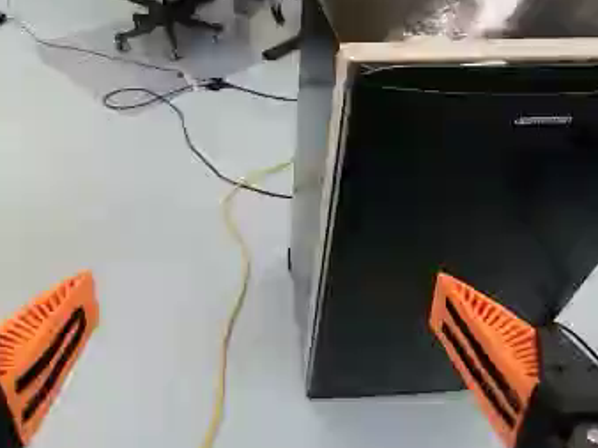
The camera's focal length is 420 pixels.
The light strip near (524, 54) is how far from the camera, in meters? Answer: 0.507
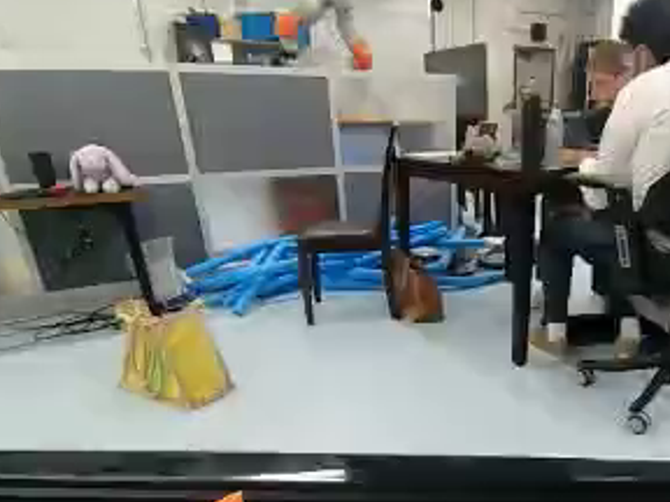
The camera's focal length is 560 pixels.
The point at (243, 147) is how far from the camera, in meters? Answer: 3.746
